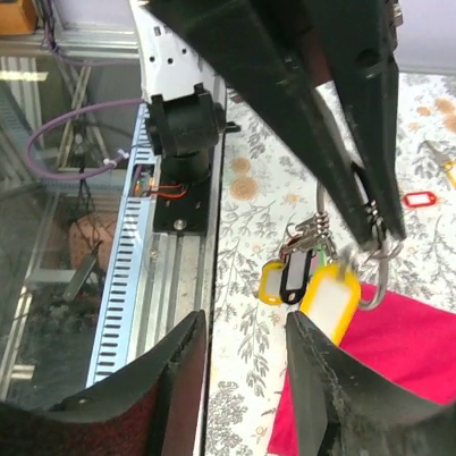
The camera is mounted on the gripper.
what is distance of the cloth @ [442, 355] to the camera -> approximately 50.1 centimetres
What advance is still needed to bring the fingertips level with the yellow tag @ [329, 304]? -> approximately 2.5 centimetres
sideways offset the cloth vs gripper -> right by 22.0 centimetres
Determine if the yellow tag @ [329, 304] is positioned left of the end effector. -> no
